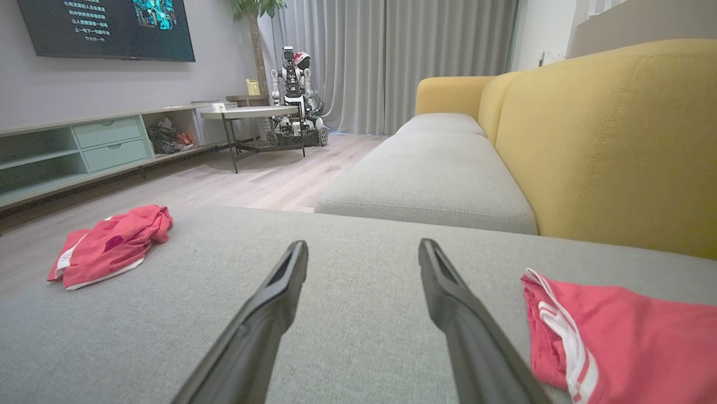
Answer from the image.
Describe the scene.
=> A gripper's two dark fingers reach over a grey cushioned surface, with red fabric items lying to the left and right. Beyond them is a living room with a yellow and grey sofa, a low cabinet and a wall-mounted screen. A wheeled or tracked robot stands near the grey curtains at the back.
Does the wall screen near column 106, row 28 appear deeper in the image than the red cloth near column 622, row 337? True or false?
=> true
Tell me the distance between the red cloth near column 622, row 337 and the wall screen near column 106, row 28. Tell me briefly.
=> The distance is about 2.81 m.
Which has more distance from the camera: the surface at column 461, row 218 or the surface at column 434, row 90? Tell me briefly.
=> The surface at column 434, row 90 is further away.
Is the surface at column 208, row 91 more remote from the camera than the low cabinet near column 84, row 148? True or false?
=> true
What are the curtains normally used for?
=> They are used to cover windows, blocking light and giving privacy.
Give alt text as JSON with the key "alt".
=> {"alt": "Gripper fingers over a grey sofa seat with red cloths on either side, in a living room with another robot in the background"}
